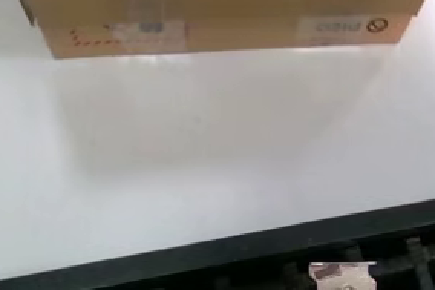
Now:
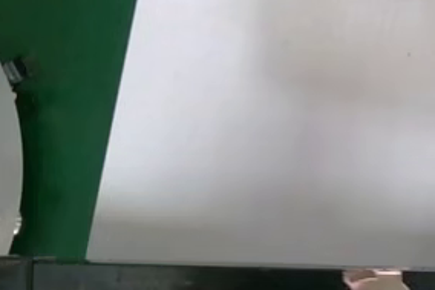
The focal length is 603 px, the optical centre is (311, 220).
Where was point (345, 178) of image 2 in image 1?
[176, 231]
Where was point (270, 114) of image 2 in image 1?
[96, 201]
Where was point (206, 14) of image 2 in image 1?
[18, 142]
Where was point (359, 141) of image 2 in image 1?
[177, 199]
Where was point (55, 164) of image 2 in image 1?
out of view
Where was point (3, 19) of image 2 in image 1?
out of view
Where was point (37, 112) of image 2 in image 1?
out of view
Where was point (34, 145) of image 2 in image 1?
out of view
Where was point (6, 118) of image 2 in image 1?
out of view
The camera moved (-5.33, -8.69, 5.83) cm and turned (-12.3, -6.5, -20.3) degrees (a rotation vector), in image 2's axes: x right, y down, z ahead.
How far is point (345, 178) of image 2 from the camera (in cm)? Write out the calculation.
Same point in image 1: (176, 231)
Lens distortion: small
Without the rotation = (176, 231) rotated by (12.3, 6.5, 20.3) degrees = (270, 67)
Parallax in y = 67 − 178 = -111 px
Pixels from centre = 67 − 220 = -153 px
Depth = (focal length × move down − pixels from centre × move ahead) ÷ parallax = (603 × (-8.69) − (-153) × 5.83) ÷ (-111) = (-5240.07 − (-891.99)) ÷ (-111) = -4348.08 ÷ (-111) = 39.2 cm
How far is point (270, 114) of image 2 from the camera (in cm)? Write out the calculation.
Same point in image 1: (96, 201)
Lens distortion: small
Without the rotation = (96, 201) rotated by (12.3, 6.5, 20.3) degrees = (205, 10)
Parallax in y = 10 − 114 = -104 px
Pixels from centre = 10 − 220 = -210 px
Depth = (focal length × move down − pixels from centre × move ahead) ÷ parallax = (603 × (-8.69) − (-210) × 5.83) ÷ (-104) = (-5240.07 − (-1224.3)) ÷ (-104) = -4015.77 ÷ (-104) = 38.6 cm
